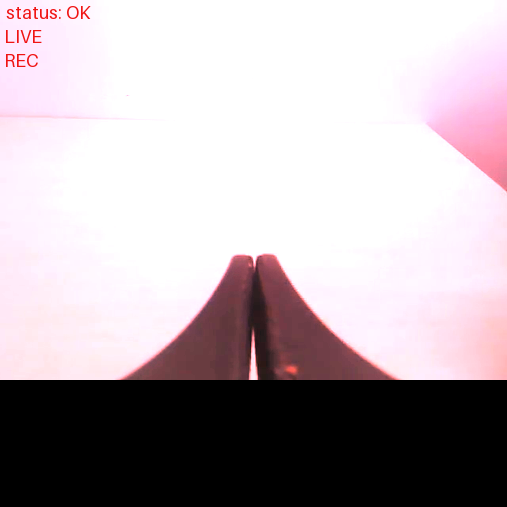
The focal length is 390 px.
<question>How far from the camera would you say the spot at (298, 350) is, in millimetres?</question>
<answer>69 millimetres</answer>
